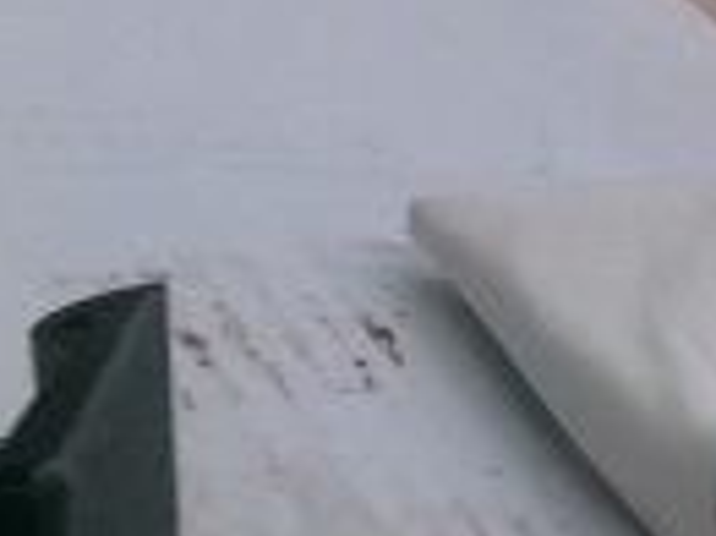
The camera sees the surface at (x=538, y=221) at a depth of 281 mm.
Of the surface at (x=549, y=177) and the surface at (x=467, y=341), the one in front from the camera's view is the surface at (x=467, y=341).
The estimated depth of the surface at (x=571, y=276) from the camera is 267 mm.
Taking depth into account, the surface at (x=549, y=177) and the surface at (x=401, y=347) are 118 mm apart.
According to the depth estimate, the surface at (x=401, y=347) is 261 mm from the camera.
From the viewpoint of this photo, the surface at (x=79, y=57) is 309 mm away.
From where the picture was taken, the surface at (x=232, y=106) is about 319 mm away.
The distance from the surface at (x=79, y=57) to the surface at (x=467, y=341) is 125 mm.
